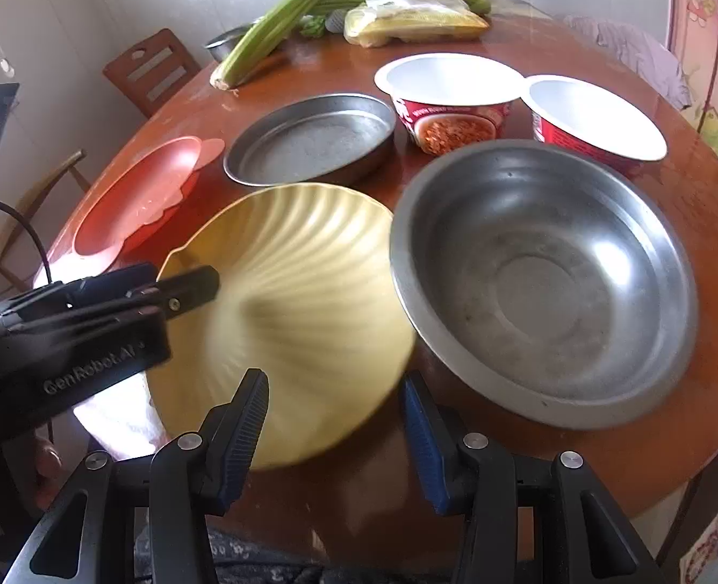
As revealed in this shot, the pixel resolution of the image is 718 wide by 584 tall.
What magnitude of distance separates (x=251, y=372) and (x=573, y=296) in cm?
15.4

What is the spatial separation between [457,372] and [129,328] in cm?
10.3

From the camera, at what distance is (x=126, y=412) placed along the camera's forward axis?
5.98 inches

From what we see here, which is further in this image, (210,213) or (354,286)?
(210,213)

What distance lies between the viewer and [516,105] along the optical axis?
0.251 metres

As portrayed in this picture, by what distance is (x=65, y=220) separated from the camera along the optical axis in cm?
75.0

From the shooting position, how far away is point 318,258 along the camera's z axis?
0.169m

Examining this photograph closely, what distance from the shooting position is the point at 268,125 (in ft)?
0.881

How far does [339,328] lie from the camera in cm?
15.0

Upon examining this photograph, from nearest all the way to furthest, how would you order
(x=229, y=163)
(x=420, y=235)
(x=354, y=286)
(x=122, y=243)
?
(x=420, y=235) < (x=354, y=286) < (x=122, y=243) < (x=229, y=163)

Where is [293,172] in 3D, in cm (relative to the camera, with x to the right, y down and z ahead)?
(-4.9, -9.1, 23.7)

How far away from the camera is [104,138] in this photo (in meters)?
0.899

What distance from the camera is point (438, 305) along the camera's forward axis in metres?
0.125

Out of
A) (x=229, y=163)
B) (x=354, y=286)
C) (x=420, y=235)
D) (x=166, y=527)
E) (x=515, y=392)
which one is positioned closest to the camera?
(x=166, y=527)

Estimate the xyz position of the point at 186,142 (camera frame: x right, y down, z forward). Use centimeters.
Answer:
(-16.4, -14.5, 26.5)

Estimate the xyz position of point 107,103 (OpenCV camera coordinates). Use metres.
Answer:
(-0.980, -0.756, 0.871)

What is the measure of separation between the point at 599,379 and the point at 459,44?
18.65 inches

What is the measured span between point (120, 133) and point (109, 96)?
177mm

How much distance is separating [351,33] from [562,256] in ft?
1.418

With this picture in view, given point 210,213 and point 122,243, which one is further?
point 210,213

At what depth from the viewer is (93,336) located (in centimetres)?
7.5

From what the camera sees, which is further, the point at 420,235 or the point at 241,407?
the point at 420,235

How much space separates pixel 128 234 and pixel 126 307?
0.133 metres
